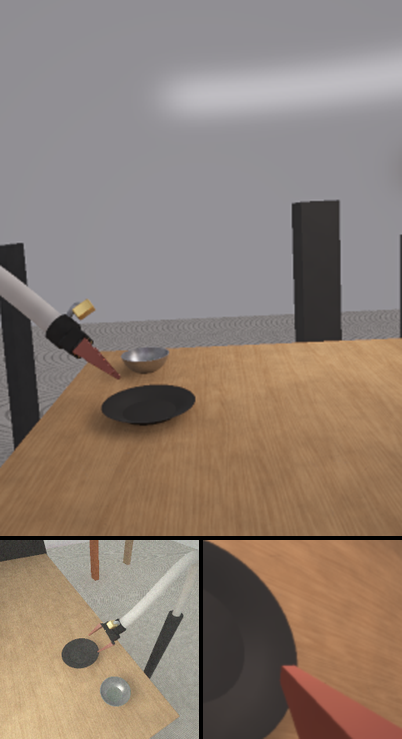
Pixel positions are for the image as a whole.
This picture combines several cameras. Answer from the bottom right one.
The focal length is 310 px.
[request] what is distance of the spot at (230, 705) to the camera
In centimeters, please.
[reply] In camera coordinates, the spot at (230, 705) has a depth of 21.2 cm.
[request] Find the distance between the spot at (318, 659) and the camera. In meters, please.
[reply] The range from the camera to the spot at (318, 659) is 0.315 m.
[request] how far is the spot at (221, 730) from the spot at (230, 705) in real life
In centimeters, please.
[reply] distance from the spot at (230, 705) to the spot at (221, 730) is roughly 2.4 cm
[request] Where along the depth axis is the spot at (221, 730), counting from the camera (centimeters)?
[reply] The z-distance from the camera to the spot at (221, 730) is 19.1 cm.
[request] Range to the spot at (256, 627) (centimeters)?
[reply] The distance from the camera to the spot at (256, 627) is 26.3 cm.
